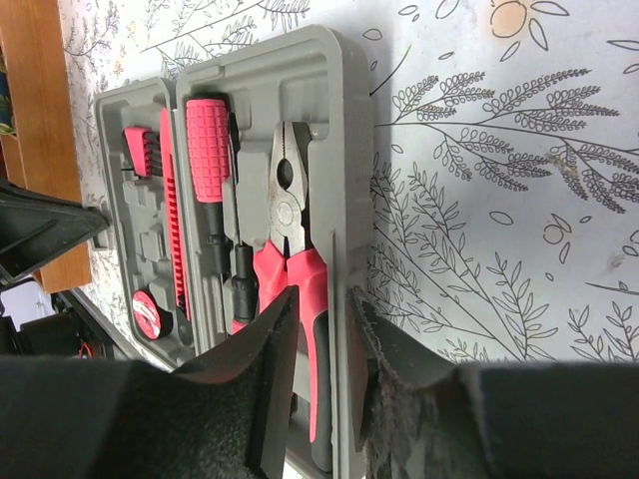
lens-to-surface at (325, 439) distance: 17 centimeters.
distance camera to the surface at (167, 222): 27 centimeters.
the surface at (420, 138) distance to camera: 15 centimeters.
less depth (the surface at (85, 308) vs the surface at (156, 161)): The surface at (156, 161).
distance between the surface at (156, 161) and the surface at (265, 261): 14 centimeters.
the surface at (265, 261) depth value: 18 centimeters.
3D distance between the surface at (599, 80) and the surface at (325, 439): 16 centimeters.
